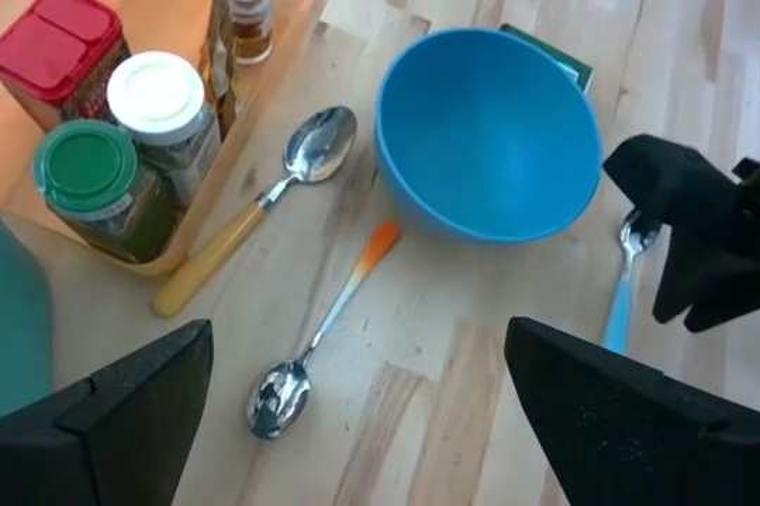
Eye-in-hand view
Question: I'm trying to aim at the brown packet seen at column 217, row 62 — tell me the sideways and up/down shift. Give it in inches.
Answer: Go 2.7 inches left and 2.8 inches up.

Question: The gripper needs to line up with the silver spoon seen at column 320, row 145; what side-to-side move does that take? Give it in inches.
Answer: It comes to 0.4 inches left.

Question: Could you estimate how far the red lid seen at column 44, row 55 is from the camera? Give it in inches.
Answer: Approximately 9.3 inches.

Question: In the gripper's own coordinates, how far up or down is the red lid seen at column 44, row 55 from its approach axis? Give it in inches.
Answer: Roughly 2.9 inches up.

